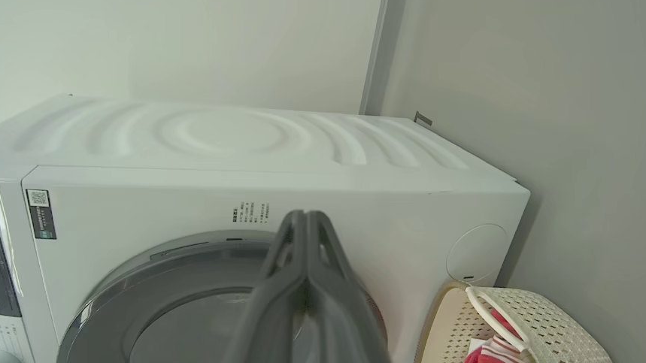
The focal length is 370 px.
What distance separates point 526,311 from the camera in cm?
41.9

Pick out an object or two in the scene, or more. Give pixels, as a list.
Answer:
- washer [203,136]

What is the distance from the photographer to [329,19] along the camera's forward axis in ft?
2.821

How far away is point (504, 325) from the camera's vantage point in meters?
0.409

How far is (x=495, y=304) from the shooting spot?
0.417 m

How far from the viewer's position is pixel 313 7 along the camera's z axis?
0.842m
